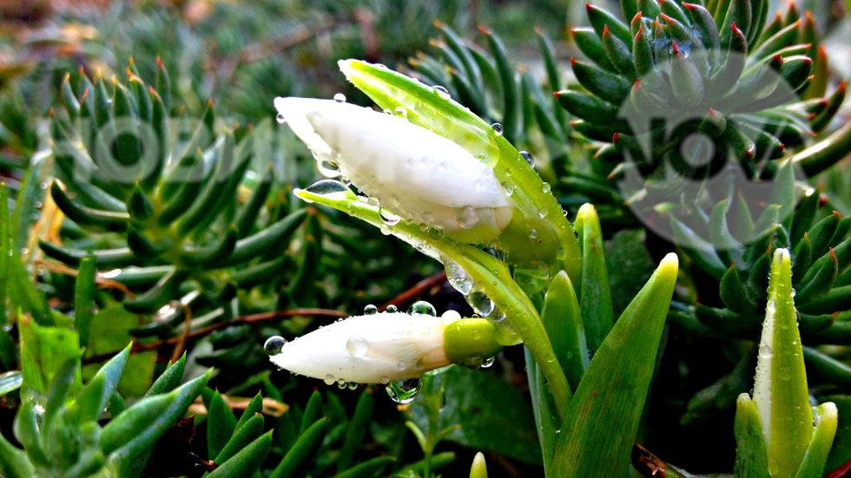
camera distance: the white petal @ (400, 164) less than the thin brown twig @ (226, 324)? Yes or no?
yes

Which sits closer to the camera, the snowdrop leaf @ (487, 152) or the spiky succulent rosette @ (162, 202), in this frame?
the snowdrop leaf

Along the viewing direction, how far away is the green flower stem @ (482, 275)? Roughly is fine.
2 in

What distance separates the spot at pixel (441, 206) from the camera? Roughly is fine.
2 in

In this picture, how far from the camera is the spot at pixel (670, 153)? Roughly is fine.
3 in

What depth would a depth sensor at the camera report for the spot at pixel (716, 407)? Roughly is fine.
3 in

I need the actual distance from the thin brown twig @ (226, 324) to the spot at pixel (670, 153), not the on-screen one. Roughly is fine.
2 in

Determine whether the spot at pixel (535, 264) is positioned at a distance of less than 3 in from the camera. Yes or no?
yes

